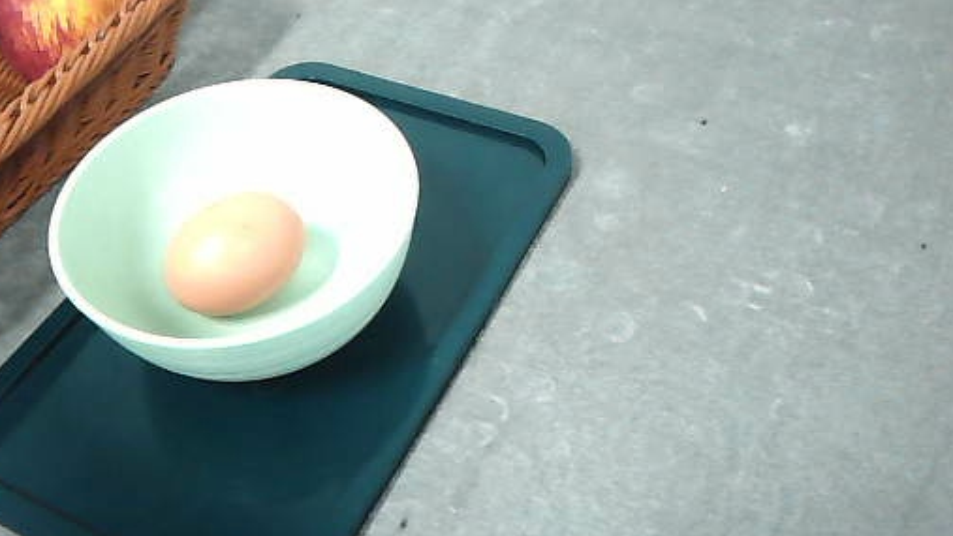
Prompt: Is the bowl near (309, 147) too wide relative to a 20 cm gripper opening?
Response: Nope

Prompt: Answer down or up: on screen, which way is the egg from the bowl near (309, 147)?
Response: down

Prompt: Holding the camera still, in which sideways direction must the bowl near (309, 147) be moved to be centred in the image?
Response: right

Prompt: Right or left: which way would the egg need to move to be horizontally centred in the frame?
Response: right

